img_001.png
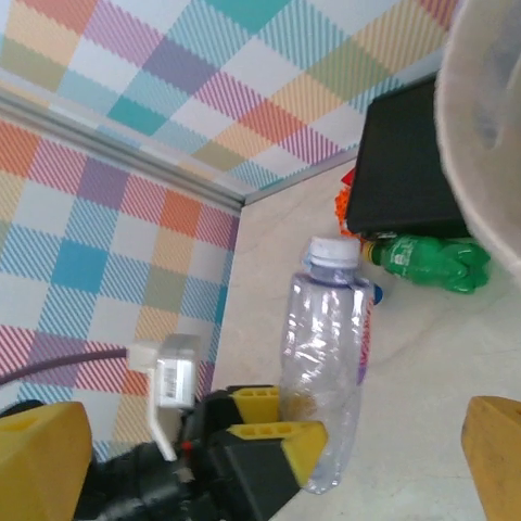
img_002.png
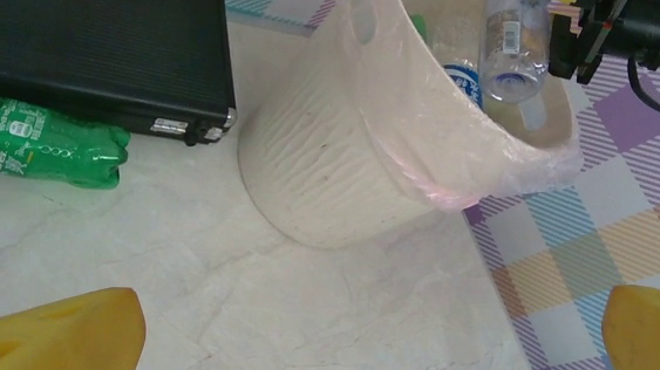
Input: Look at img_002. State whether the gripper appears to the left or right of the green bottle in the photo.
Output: Right.
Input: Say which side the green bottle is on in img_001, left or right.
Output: Right.
